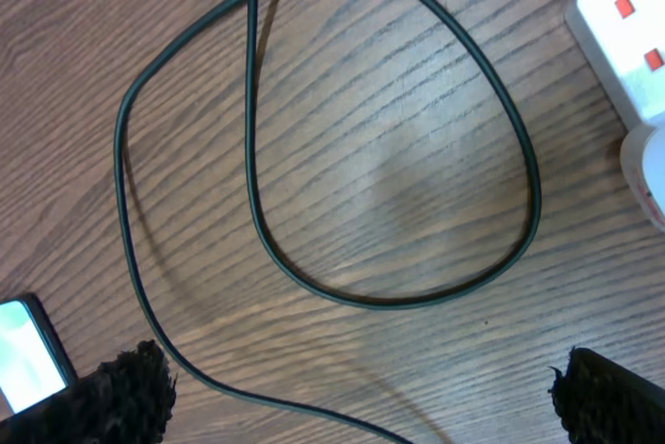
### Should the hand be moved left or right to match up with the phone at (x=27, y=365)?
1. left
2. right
1.

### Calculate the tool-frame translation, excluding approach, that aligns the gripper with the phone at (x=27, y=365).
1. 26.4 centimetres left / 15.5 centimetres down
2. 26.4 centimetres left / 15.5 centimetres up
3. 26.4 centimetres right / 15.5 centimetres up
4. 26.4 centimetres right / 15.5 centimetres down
1.

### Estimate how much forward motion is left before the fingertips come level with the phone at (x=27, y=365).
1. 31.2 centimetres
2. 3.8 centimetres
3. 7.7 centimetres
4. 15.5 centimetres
4.

